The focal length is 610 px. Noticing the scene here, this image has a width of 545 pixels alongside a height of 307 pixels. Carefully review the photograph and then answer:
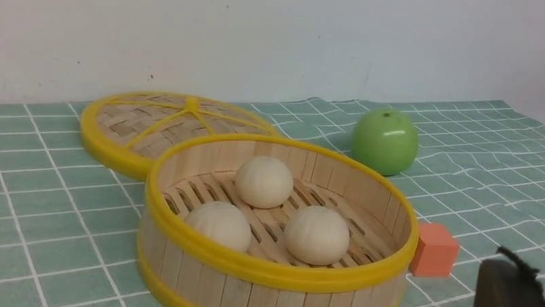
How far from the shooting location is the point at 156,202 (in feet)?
1.448

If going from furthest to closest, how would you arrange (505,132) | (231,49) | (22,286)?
(505,132) > (231,49) > (22,286)

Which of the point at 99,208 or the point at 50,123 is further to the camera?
the point at 50,123

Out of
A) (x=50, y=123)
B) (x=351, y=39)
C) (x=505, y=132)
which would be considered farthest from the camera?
(x=505, y=132)

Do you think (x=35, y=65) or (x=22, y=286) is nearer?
(x=22, y=286)

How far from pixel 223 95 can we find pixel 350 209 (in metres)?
0.326

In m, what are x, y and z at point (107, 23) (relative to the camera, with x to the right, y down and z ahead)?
(-0.187, -0.148, 0.709)

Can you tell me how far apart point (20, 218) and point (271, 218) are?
0.659 feet

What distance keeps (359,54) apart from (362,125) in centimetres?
23.1

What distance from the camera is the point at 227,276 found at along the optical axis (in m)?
0.404

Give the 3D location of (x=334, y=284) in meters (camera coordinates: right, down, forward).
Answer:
(0.041, 0.086, 0.404)

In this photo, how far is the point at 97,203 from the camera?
1.771 ft

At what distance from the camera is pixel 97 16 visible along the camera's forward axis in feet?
2.292

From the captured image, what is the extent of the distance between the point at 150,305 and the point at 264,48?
470 mm

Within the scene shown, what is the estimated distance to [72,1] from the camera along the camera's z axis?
2.223 feet

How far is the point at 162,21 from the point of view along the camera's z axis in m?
0.740

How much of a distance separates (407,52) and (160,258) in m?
0.647

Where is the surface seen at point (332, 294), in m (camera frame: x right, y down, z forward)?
(0.040, 0.093, 0.406)

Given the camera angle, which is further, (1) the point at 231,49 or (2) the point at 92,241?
(1) the point at 231,49

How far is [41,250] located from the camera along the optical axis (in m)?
0.466

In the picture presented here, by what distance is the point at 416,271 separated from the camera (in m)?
0.534

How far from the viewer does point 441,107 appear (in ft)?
3.444

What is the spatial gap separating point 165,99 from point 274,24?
191mm
